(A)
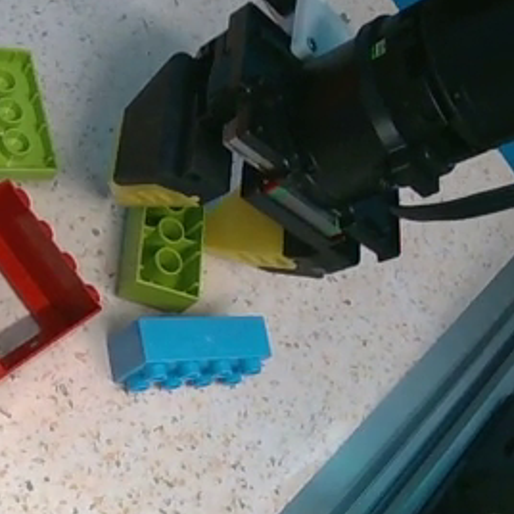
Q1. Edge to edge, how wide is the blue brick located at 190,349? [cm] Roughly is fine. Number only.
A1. 3

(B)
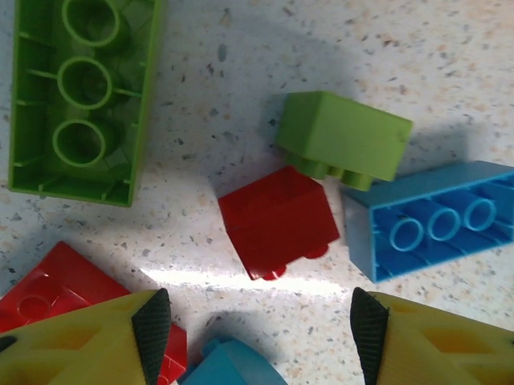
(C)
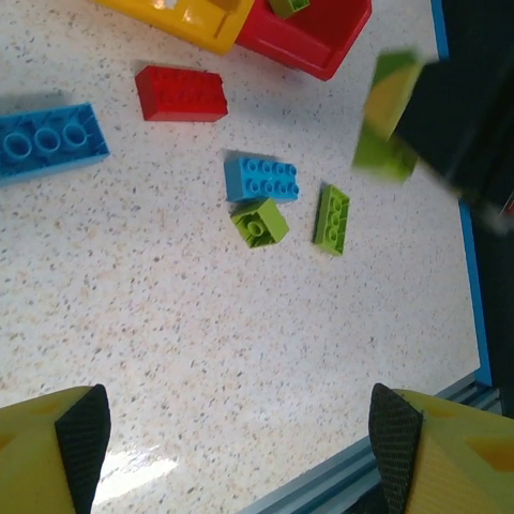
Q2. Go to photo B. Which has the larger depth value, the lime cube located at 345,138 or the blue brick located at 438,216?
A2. blue brick

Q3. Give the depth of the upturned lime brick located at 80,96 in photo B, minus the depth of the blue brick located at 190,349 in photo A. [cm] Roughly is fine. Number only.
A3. -22

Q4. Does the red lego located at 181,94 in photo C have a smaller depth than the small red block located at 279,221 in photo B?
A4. No.

